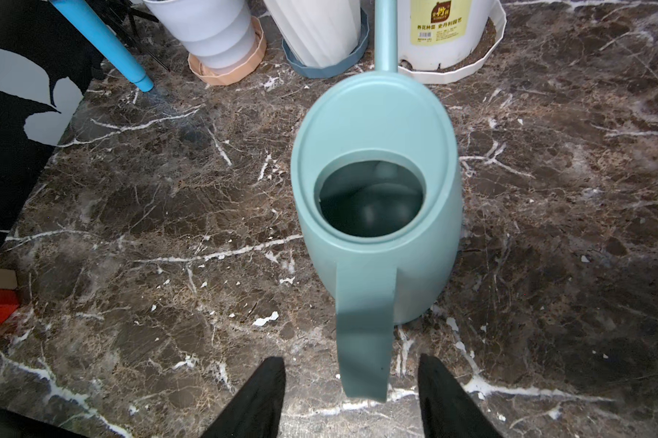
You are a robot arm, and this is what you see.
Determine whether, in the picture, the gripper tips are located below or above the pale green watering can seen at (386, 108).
In the picture, the gripper tips are below the pale green watering can seen at (386, 108).

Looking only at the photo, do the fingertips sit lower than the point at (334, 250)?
Yes.

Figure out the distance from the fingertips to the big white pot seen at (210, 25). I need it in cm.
It measures 41.6 centimeters.

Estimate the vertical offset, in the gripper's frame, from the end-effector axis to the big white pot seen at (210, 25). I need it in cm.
Go 16.4 centimeters up.

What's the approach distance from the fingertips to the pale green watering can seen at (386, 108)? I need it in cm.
Roughly 6.8 centimeters.

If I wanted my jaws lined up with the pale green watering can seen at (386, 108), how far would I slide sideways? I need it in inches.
0.7 inches to the right or so.

